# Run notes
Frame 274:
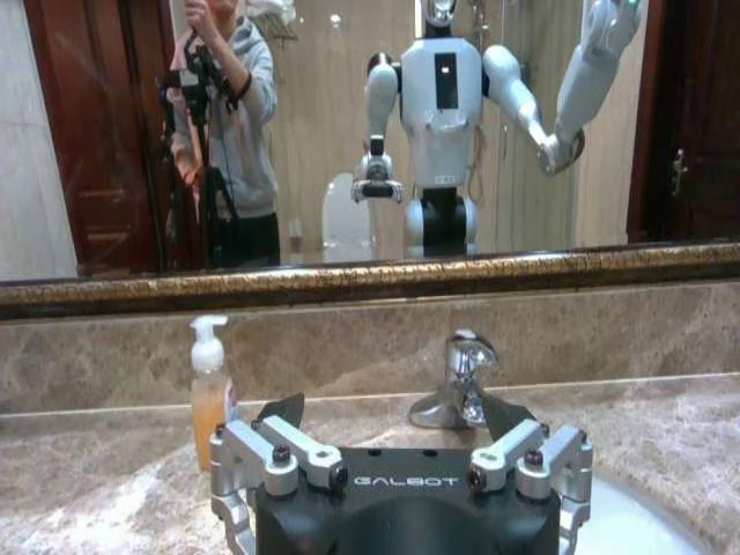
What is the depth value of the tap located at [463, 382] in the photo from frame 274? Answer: about 41.8 cm
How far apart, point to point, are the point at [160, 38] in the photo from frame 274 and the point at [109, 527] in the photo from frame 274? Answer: about 148.4 cm
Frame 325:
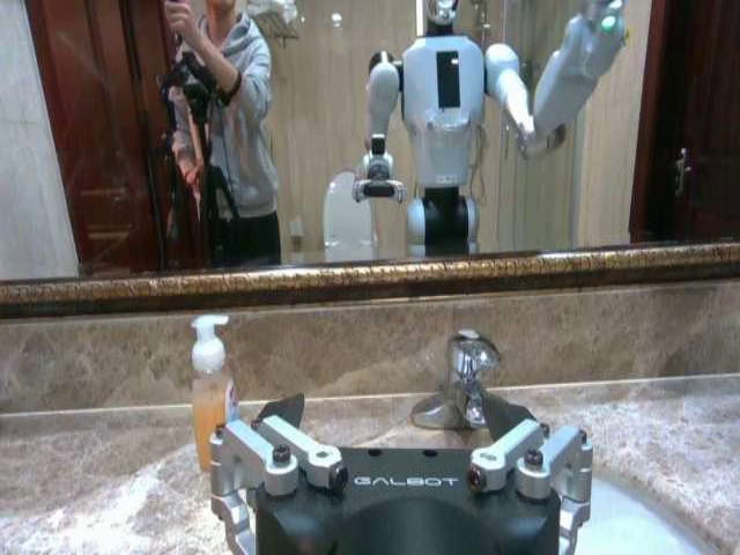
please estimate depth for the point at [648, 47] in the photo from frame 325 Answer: about 126.7 cm
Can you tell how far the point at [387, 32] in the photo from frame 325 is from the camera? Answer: about 185.2 cm
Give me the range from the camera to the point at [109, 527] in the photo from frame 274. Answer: about 35.6 cm
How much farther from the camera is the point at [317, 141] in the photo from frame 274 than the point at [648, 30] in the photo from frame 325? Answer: 65.4 cm
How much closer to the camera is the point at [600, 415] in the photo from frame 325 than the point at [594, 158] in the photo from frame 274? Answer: 109.5 cm
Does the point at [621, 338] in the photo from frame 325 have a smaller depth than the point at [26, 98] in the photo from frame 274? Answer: yes
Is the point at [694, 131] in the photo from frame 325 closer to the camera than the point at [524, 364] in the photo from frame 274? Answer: no
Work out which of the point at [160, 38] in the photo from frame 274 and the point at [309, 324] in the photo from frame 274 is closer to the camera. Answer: the point at [309, 324] in the photo from frame 274
